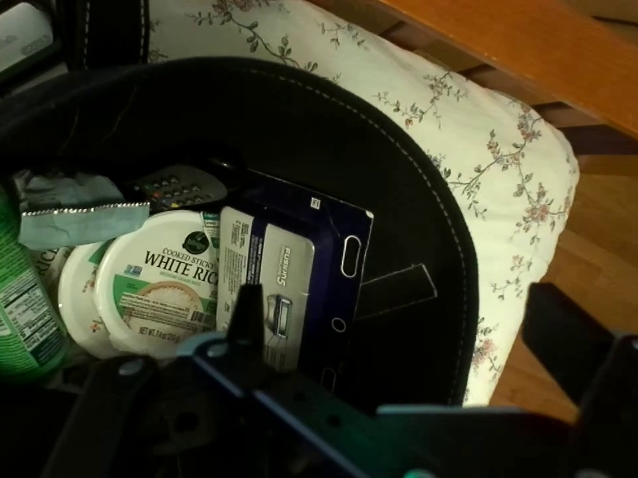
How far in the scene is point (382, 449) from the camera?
0.247 feet

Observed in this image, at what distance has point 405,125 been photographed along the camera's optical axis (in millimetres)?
490

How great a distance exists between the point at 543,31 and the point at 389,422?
418mm

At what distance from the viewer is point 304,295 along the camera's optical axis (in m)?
0.348

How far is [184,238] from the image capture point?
16.50 inches

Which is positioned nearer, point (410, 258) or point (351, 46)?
point (410, 258)

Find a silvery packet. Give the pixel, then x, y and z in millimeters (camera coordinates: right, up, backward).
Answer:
(82, 219), at (-167, 14, -340)

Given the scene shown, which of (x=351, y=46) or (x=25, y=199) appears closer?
(x=25, y=199)

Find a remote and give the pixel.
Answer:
(179, 186)

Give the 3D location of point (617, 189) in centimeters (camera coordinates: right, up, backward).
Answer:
(89.6, 14.9, -149.5)

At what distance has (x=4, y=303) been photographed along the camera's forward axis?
13.16 inches

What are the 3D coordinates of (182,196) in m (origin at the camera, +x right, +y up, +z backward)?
(-0.105, 0.033, -0.374)

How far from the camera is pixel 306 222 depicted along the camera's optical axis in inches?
13.58

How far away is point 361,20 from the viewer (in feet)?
1.556

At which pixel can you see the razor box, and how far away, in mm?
[276, 293], 359 mm

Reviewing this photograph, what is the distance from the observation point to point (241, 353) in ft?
0.376

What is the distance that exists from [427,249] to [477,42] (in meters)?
0.199

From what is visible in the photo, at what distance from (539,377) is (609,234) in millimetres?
506

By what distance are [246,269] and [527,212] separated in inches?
13.58

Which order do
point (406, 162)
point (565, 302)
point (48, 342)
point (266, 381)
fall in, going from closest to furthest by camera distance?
point (266, 381) → point (565, 302) → point (406, 162) → point (48, 342)
